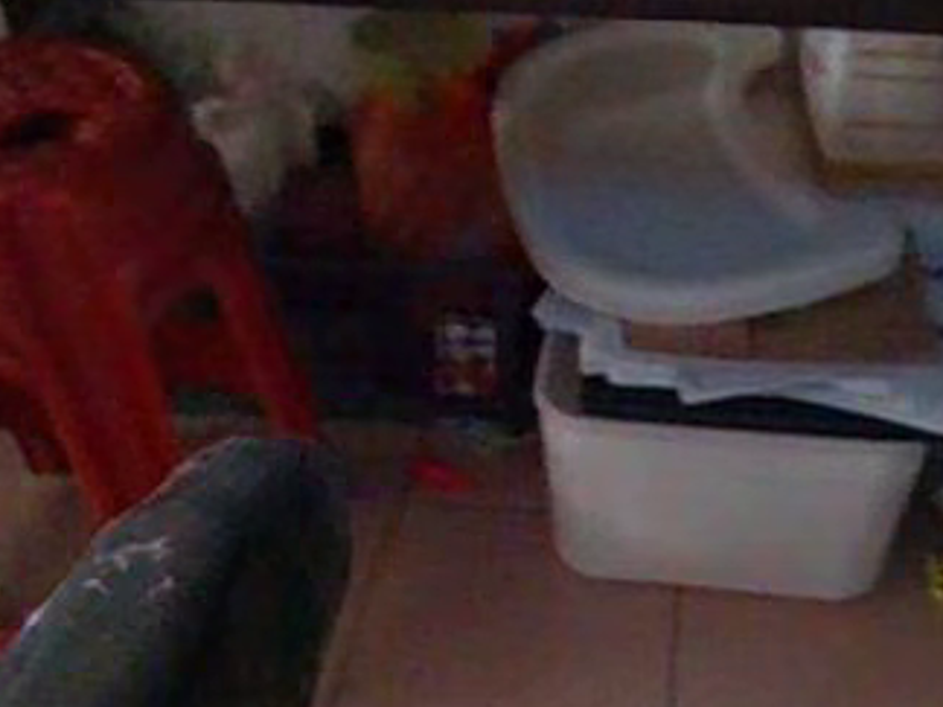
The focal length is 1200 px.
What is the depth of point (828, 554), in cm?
98.1
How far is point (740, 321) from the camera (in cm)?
90.2
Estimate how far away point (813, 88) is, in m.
1.039
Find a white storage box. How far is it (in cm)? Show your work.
Pixel: (673, 504)
Endpoints: (544, 446), (887, 549)
Size in the image = √((887 - 544)² + (549 - 446)²) = 358 px
Actual size ≈ 29.5 cm
Depth = focal length · actual size / size in the image = 1200 · 29.5 / 358 = 98.9 cm
